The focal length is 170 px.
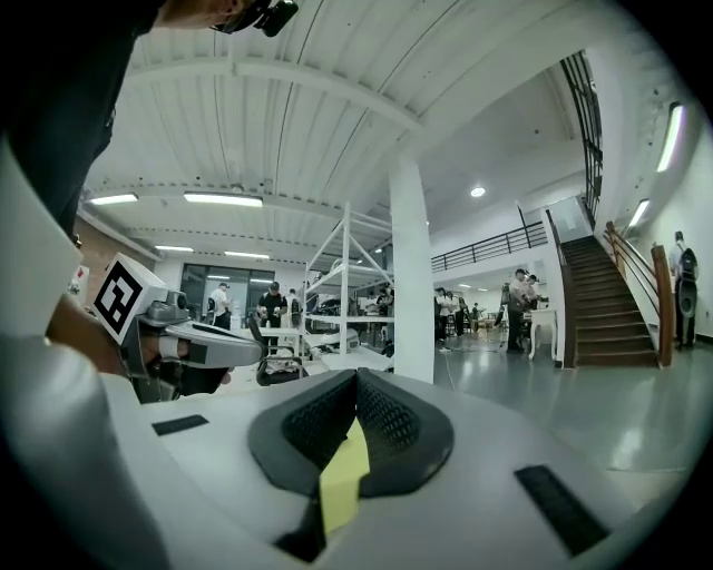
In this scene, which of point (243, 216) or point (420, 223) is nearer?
point (420, 223)

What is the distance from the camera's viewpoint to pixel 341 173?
2052 mm

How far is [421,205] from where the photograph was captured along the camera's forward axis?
4.681ft

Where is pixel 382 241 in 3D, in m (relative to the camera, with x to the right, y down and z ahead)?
(0.293, -0.515, 1.835)

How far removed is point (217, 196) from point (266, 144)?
3.176ft

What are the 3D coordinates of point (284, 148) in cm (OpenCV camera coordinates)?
(-84.7, -163.9, 157.7)

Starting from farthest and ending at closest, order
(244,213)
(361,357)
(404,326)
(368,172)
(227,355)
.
1. (244,213)
2. (368,172)
3. (361,357)
4. (404,326)
5. (227,355)

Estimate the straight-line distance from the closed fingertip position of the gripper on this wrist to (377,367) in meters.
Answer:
1.393

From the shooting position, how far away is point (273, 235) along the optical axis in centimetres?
386.5

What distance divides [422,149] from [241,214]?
3315 mm

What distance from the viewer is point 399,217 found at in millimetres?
1427

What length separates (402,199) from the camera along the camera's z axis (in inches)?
55.09

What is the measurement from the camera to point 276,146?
1.529 meters

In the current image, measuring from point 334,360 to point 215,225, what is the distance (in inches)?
158.45

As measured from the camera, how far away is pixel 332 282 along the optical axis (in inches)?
79.30

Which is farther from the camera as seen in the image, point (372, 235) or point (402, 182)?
point (372, 235)

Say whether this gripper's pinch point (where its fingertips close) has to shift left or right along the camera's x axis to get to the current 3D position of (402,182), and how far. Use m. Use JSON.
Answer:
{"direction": "right", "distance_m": 0.441}

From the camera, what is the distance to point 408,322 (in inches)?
48.95

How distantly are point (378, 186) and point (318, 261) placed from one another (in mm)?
1450

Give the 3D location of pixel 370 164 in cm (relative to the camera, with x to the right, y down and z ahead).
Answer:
(18.0, -158.1, 188.7)

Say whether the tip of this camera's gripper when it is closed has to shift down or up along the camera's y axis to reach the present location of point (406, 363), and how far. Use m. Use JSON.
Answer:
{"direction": "down", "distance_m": 0.536}

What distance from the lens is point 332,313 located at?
231.6cm

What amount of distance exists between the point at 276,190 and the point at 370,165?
1497mm

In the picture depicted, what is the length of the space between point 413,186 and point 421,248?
65.8 cm

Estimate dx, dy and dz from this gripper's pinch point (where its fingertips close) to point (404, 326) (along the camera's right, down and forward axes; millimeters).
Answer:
(384, 256, 1161)

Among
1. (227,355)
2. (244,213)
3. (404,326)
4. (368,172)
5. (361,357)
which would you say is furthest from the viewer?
(244,213)
